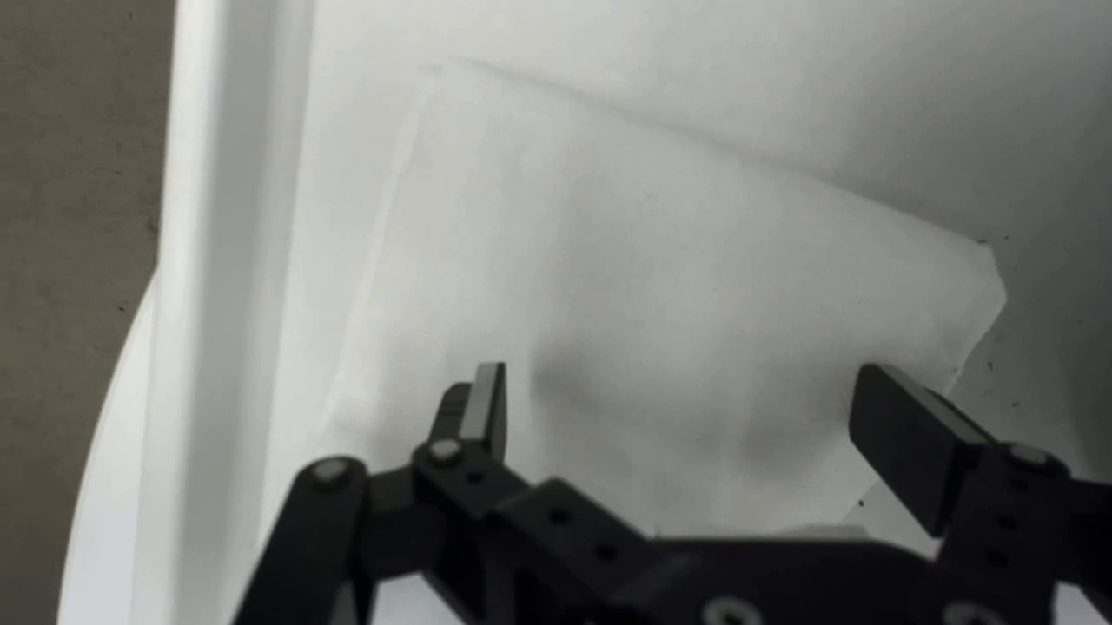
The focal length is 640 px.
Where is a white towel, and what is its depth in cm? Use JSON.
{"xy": [685, 285], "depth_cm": 16.7}
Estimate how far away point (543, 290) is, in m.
0.173
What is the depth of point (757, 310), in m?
0.165
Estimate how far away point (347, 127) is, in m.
0.189
